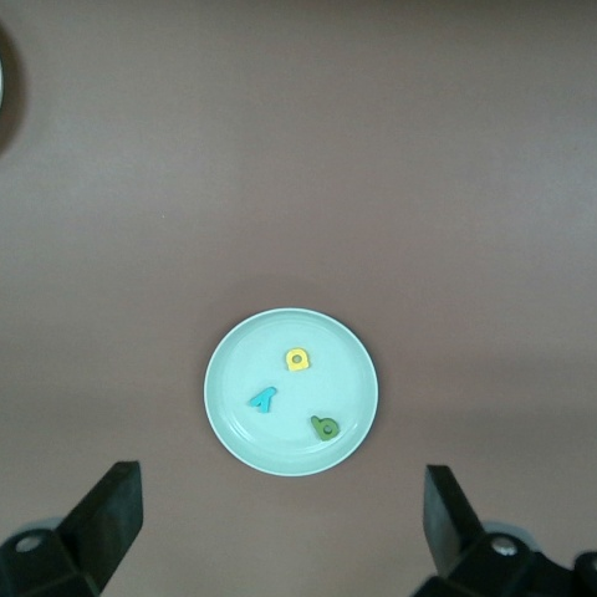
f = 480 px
Question: What forward advance puts the fingertips level with the blue plate at [289, 413] in cm? Leave out the unit.
Answer: 39.8

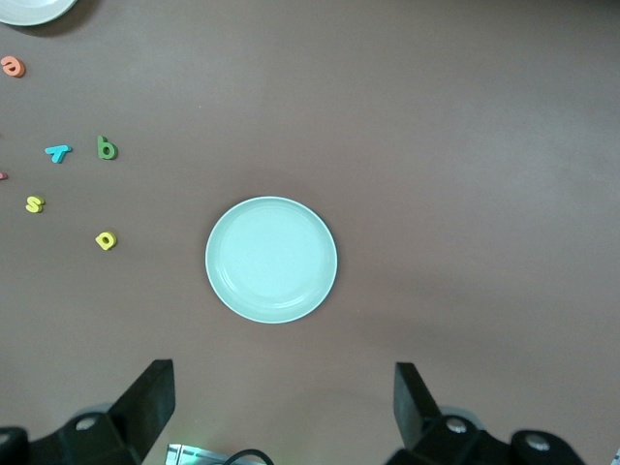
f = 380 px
Question: What forward advance puts the fingertips level with the blue plate at [269, 257] in cm? Leave out the unit.
Answer: 42.0

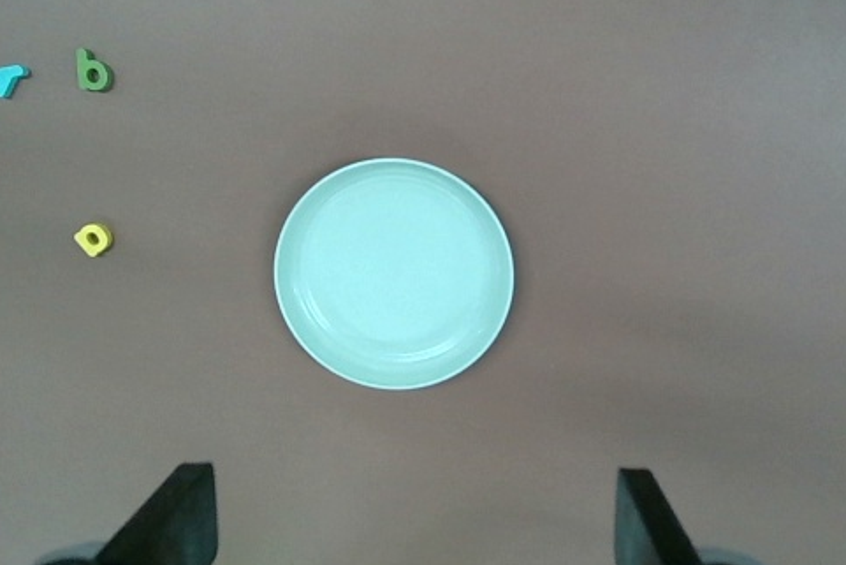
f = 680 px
Question: What forward advance puts the fingertips level with the blue plate at [394, 259] in cm? Leave out the unit.
Answer: 41.8

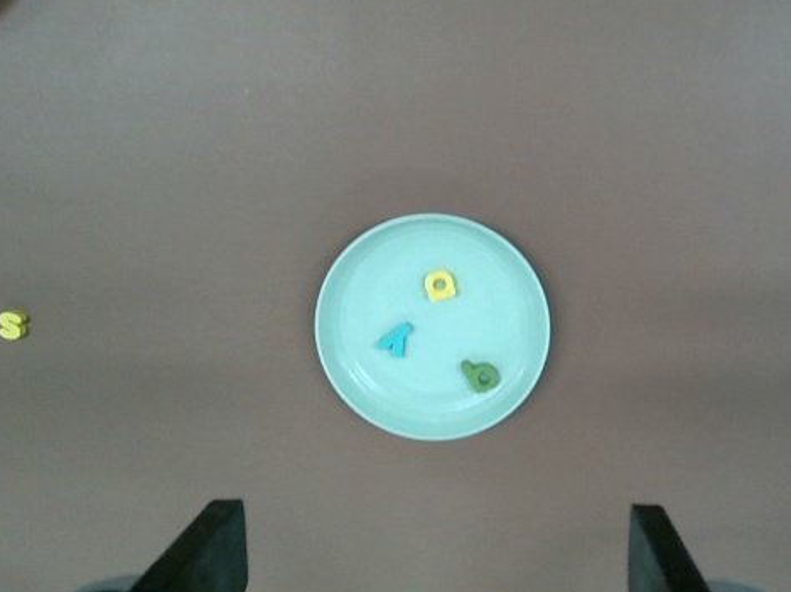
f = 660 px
Question: What forward advance puts the fingertips level with the blue plate at [432, 321] in cm? Leave out the unit.
Answer: 40.7

